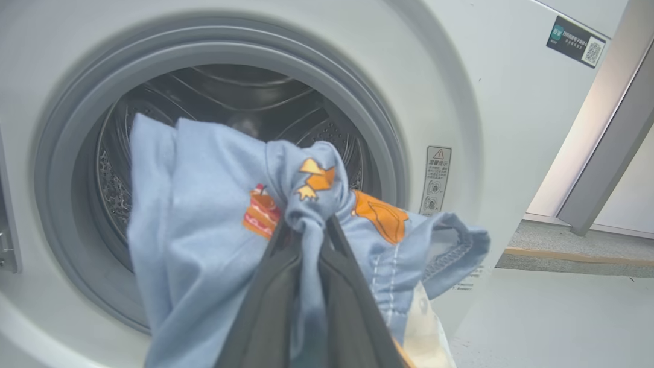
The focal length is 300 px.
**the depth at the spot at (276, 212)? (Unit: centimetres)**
approx. 9.7 cm

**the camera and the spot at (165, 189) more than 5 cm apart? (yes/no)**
yes

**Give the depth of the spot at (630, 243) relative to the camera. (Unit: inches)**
approx. 71.4 in

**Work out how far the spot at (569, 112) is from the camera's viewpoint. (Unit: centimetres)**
approx. 28.7 cm

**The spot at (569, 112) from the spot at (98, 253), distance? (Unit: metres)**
approx. 0.472 m

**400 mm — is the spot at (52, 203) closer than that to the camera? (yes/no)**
yes

